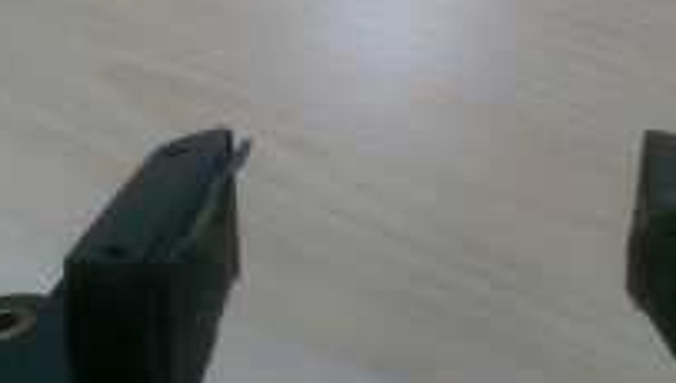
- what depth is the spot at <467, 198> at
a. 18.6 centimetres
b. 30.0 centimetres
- a. 18.6 centimetres
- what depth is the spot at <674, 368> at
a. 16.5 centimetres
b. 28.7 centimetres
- a. 16.5 centimetres
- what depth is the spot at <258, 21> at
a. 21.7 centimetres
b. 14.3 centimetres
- a. 21.7 centimetres
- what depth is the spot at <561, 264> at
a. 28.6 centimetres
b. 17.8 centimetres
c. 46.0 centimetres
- b. 17.8 centimetres
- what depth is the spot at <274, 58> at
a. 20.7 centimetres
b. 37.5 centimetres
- a. 20.7 centimetres
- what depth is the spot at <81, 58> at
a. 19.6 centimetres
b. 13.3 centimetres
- a. 19.6 centimetres
